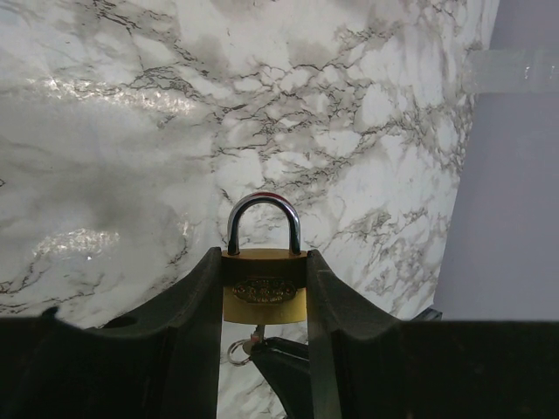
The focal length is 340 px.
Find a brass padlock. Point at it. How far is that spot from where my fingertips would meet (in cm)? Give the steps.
Where the fingertips would meet: pixel (267, 256), depth ≈ 14.9 cm
Brass padlock: pixel (265, 291), depth ≈ 14.4 cm
Forward = object depth - fingertip depth = 14.4 - 14.9 = -0.5 cm
Right of the fingertips ≈ -0.1 cm
Down from the fingertips ≈ 1.4 cm
Total distance = sqrt(forward^2 + right^2 + down^2) = sqrt((-0.5)^2 + (-0.1)^2 + 1.4^2) = 1.5 cm
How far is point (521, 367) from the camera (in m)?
0.031
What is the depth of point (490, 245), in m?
0.669
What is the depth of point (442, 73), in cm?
47.9
